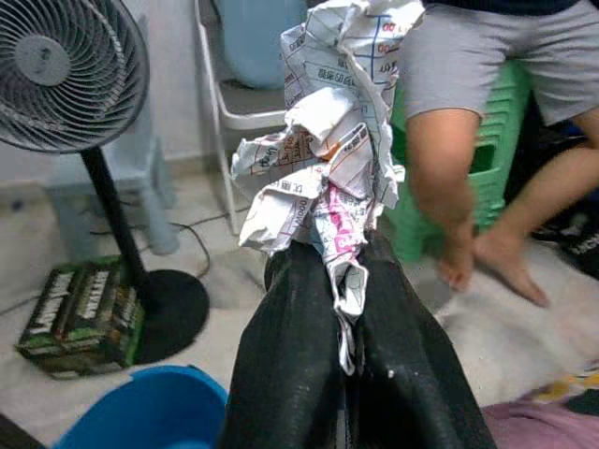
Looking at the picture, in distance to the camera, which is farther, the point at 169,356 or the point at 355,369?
the point at 169,356

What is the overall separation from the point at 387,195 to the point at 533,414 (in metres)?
0.51

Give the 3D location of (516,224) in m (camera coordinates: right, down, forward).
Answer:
(0.547, 0.004, 0.959)

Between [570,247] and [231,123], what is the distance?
1005mm

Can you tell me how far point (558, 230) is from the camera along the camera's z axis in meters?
1.15

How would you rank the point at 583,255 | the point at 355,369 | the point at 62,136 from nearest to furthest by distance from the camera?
the point at 355,369 → the point at 62,136 → the point at 583,255

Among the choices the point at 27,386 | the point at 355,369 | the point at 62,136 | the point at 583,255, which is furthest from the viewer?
the point at 583,255

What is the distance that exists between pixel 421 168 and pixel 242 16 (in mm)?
713

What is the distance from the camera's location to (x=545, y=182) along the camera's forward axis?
89.3 centimetres

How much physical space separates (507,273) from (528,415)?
60.4 centimetres

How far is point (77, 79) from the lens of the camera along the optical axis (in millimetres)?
524

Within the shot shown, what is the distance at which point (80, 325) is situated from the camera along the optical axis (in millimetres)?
792

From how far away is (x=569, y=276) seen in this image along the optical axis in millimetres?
1051

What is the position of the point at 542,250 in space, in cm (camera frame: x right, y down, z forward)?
(72.2, 8.3, 112.9)

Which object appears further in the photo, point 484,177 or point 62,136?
point 484,177

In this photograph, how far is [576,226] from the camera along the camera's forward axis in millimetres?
1117

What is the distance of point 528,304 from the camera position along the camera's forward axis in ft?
3.22

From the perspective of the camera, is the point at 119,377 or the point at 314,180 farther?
the point at 119,377

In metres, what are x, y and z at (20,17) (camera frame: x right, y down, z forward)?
(-0.353, -0.259, 0.482)

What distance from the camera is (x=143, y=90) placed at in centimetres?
56.1

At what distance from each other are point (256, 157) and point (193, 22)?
50.93 inches

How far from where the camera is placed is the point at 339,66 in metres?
0.08

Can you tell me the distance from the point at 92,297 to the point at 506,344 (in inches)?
37.66
